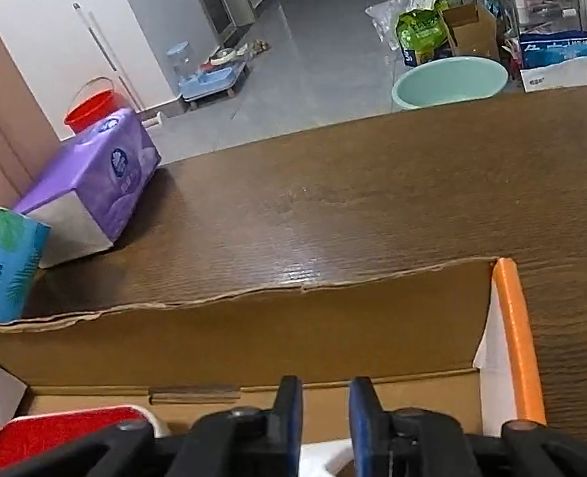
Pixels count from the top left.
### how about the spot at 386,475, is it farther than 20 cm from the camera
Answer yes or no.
no

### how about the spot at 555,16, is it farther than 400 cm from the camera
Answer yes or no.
no

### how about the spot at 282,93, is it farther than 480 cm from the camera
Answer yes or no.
no

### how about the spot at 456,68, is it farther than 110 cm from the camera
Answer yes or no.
yes

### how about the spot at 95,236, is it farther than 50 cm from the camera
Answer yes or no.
no

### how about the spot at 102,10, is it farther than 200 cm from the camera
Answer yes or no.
yes

